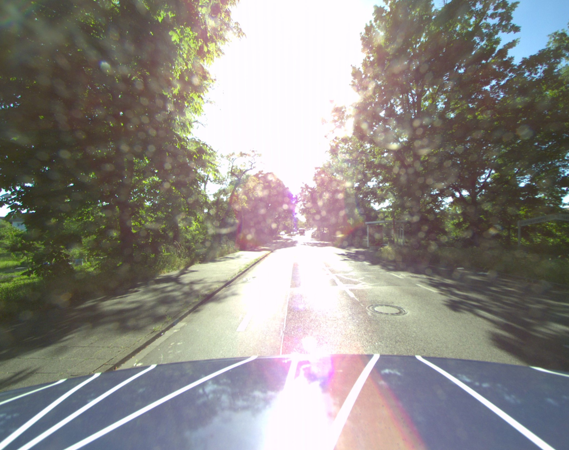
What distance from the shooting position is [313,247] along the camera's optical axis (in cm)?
2680

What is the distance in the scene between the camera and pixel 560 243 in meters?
19.7

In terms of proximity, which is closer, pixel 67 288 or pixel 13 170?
pixel 67 288

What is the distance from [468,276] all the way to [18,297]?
12.9 metres

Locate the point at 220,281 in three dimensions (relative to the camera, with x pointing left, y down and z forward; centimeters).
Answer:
(218, 198, 832)

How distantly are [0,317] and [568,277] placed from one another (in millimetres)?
12861

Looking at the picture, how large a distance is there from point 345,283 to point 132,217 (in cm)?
1013

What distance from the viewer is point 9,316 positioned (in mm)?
4539

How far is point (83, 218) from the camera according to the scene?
33.9ft

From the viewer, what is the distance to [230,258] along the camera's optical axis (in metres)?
15.5

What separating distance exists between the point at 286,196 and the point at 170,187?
108 feet

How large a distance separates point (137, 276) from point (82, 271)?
179 centimetres

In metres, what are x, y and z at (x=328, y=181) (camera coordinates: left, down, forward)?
(-5.40, -5.15, 28.66)

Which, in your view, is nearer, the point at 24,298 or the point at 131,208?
the point at 24,298

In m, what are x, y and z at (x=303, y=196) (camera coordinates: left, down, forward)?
(-3.92, -5.71, 48.01)

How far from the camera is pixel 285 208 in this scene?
43.7 meters

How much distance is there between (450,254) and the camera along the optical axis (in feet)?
34.8

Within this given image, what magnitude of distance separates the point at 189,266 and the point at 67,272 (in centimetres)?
432

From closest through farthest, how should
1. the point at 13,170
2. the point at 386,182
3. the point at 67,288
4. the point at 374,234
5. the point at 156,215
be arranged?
the point at 67,288 < the point at 13,170 < the point at 156,215 < the point at 374,234 < the point at 386,182

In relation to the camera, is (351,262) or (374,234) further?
(374,234)

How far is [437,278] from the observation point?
26.9 feet

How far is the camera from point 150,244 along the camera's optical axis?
9.84 meters

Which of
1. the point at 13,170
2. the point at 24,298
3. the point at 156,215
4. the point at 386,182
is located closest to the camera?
the point at 24,298
